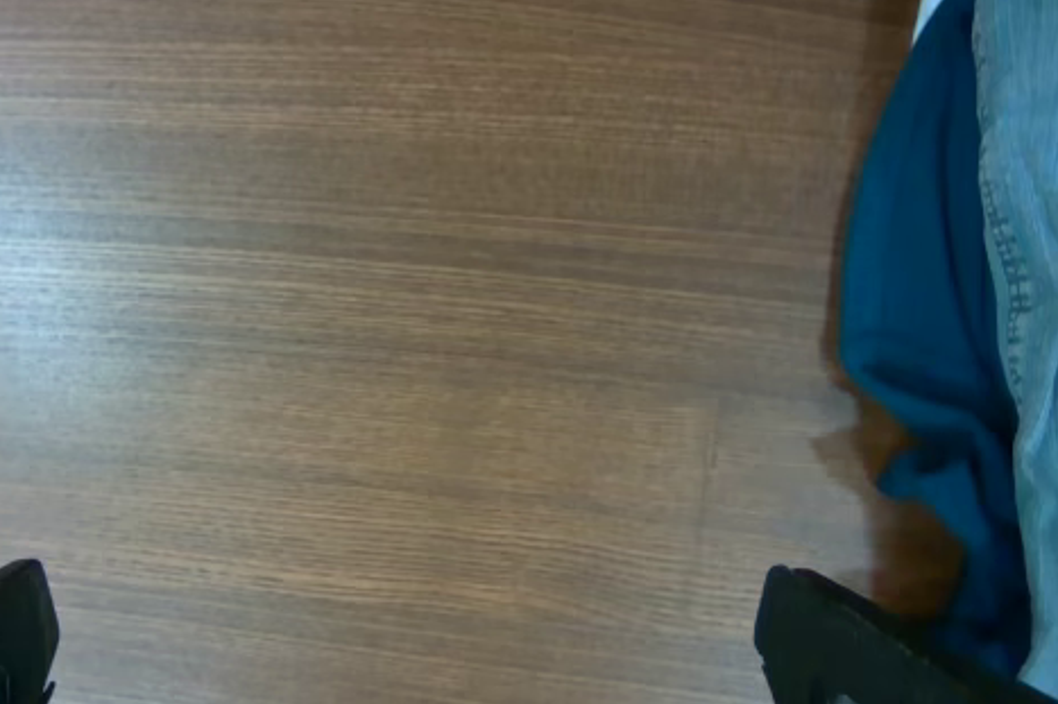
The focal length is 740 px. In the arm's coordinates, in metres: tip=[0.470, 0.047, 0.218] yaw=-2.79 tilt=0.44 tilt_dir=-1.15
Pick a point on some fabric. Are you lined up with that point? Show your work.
Fabric: at (918, 306)
Going straight down, the gripper lands at: (440, 416)
Gap right in the picture ≈ 0.191 m
Gap up in the picture ≈ 0.047 m
Picture right, in the arm's axes = (cos(yaw), sin(yaw)) = (cos(-2.79), sin(-2.79)) = (-0.939, -0.344)
Picture up, in the arm's axes = (-sin(yaw), cos(yaw)) = (0.344, -0.939)
Move = gap right × picture right + gap up × picture up = 0.191 × (-0.939, -0.344) + 0.047 × (0.344, -0.939) = (-0.163, -0.110) m
New position = tip + move = (0.470, 0.047) + (-0.163, -0.110) = (0.307, -0.063) m
Distance to move = √((-0.163)² + (-0.110)²) = 0.197 m
Lined up (within 0.02 m)? 0.197 ≥ 0.02, so no
